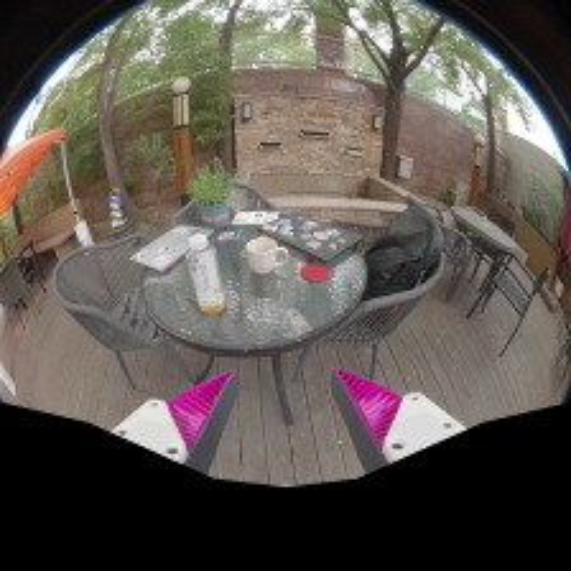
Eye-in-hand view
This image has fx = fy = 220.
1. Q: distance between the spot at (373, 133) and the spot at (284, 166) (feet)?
5.6
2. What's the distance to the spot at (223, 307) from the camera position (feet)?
1.9
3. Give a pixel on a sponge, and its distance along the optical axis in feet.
not in frame
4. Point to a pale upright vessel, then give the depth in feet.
(263, 256), 2.1 feet
